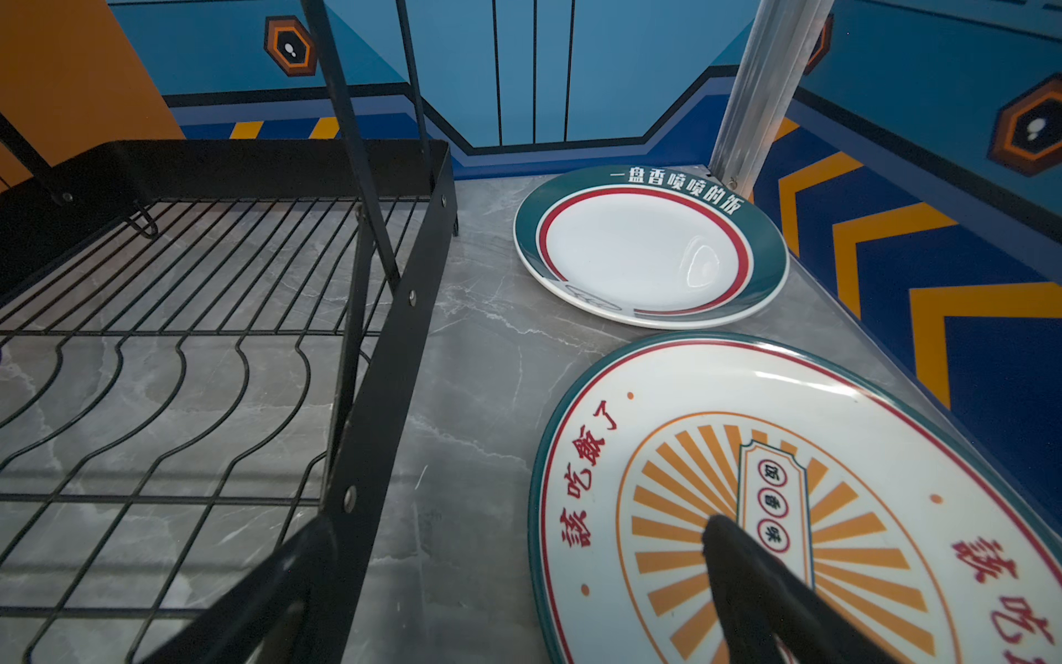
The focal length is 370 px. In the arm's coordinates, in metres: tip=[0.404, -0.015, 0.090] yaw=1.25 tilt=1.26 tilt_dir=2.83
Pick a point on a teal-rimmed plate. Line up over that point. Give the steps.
Teal-rimmed plate: at (647, 245)
Going straight down, the gripper lands at: (525, 609)
Offset right in the picture ≈ 0.101 m
Offset up in the picture ≈ 0.232 m
Picture right, in the arm's axes = (cos(yaw), sin(yaw)) = (cos(1.25), sin(1.25)) = (0.315, 0.949)
Picture up, in the arm's axes = (-sin(yaw), cos(yaw)) = (-0.949, 0.315)
Move = offset right × picture right + offset up × picture up = 0.101 × (0.315, 0.949) + 0.232 × (-0.949, 0.315) = (-0.188, 0.169) m
Target = tip + move = (0.404, -0.015) + (-0.188, 0.169) = (0.216, 0.154) m
Distance to move = √((-0.188)² + 0.169²) = 0.253 m
Lined up before the move (within 0.02 m)? 0.253 ≥ 0.02, so no
